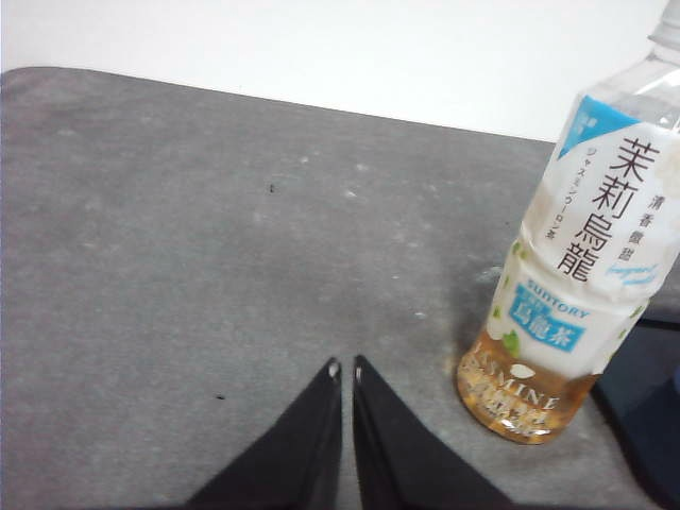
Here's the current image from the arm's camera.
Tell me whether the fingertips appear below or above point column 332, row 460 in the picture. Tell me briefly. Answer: The fingertips appear above point column 332, row 460 in the picture.
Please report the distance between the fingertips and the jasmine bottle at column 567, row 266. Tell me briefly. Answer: About 124 mm.
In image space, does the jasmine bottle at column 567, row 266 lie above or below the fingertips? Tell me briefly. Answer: The jasmine bottle at column 567, row 266 appears above the fingertips in the frame.
